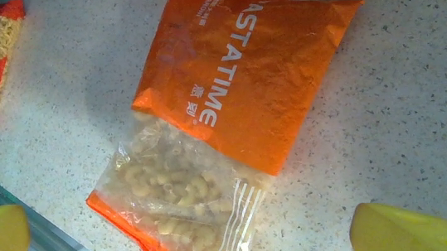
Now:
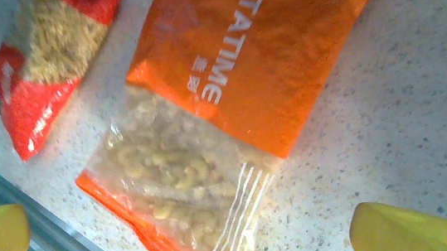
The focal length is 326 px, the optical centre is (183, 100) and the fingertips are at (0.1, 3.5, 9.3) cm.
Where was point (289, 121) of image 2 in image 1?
[278, 141]
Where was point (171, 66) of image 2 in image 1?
[172, 93]
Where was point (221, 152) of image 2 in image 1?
[219, 171]
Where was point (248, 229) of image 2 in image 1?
[243, 242]
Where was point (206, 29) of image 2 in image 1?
[203, 59]
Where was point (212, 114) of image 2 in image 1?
[209, 135]
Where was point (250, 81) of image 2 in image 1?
[242, 106]
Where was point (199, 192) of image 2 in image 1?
[200, 208]
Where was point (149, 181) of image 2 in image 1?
[154, 199]
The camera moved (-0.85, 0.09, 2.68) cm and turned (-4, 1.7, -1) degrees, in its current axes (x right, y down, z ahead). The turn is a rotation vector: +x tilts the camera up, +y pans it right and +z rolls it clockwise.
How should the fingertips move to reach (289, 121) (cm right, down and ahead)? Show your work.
Same point in image 1: (278, 141)
Lens distortion: small
Corrected for the turn = (278, 141) rotated by (4, -1.7, 1) degrees = (266, 119)
Parallax in x = 266 − 289 = -23 px
Pixels from centre = 266 − 183 = 83 px
Depth = (focal length × move right − pixels from centre × move ahead) ÷ parallax = (326 × (-0.85) − 83 × 2.68) ÷ (-23) = (-277.1 − 222.44) ÷ (-23) = -499.54 ÷ (-23) = 21.7 cm
Right of the camera = (x − centre x) × depth ÷ focal length = (289 − 183) × 21.7 ÷ 326 = 7.1 cm
Down from the camera = (y − centre y) × depth ÷ focal length = (121 − 100) × 21.7 ÷ 326 = 1.4 cm
From the fingertips = (right, down, depth) − fingertips = (7.1, 1.4, 21.7) − (0.1, 3.5, 9.3) = (7.0, -2.1, 12.4) cm
Between the fingers? no
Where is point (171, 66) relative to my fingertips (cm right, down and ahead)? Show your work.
Same point in image 1: (172, 93)
Lens distortion: small
Corrected for the turn = (172, 93) rotated by (4, -1.7, 1) degrees = (163, 70)
Parallax in x = 163 − 171 = -8 px, too small to triangulate
Depth ≈ 26.3 cm
Right of the camera = (x − centre x) × depth ÷ focal length = (171 − 183) × 26.3 ÷ 326 = -1.0 cm
Down from the camera = (y − centre y) × depth ÷ focal length = (66 − 100) × 26.3 ÷ 326 = -2.7 cm
From the fingertips = (right, down, depth) − fingertips = (-1.0, -2.7, 26.3) − (0.1, 3.5, 9.3) = (-1.1, -6.2, 17.0) cm
Between the fingers? no
